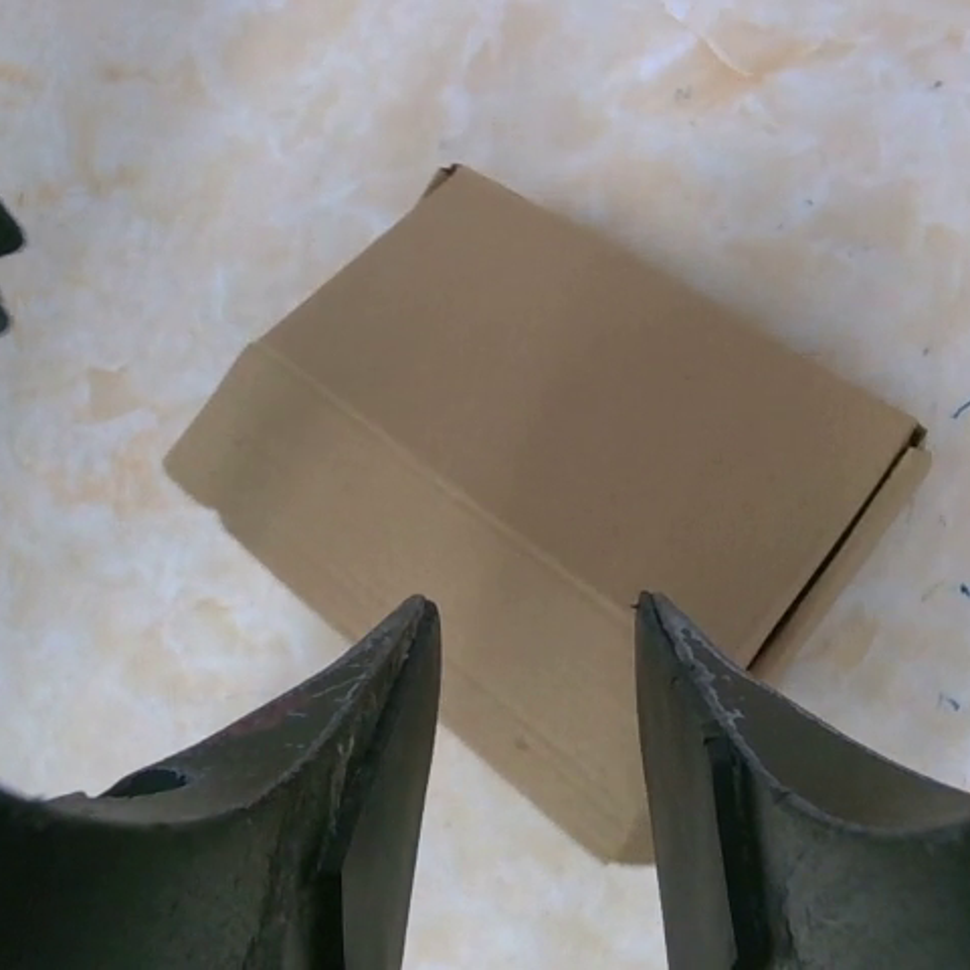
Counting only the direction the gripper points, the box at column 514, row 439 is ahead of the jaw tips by 9.1 cm.
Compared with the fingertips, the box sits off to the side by 0.9 cm left.
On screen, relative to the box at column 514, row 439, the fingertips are lower.
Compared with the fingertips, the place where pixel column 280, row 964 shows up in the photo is lower.
